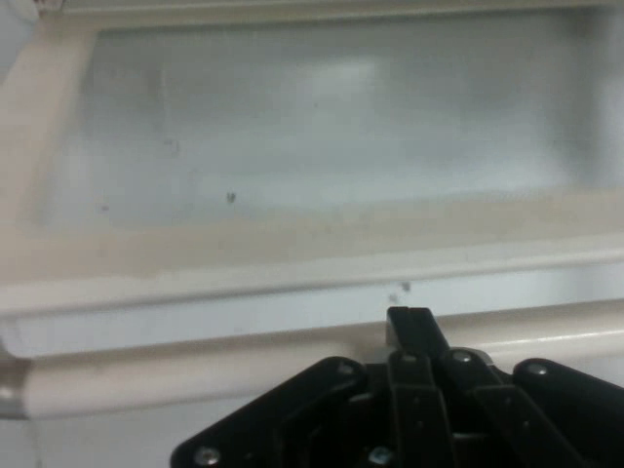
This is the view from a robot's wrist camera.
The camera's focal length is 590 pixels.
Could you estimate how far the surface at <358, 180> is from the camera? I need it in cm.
36.2
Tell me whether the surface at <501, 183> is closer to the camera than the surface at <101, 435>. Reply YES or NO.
NO
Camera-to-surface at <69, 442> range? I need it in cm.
31.4
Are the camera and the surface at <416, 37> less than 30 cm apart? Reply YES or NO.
NO
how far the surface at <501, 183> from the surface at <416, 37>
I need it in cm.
11.5
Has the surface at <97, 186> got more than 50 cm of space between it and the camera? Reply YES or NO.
NO
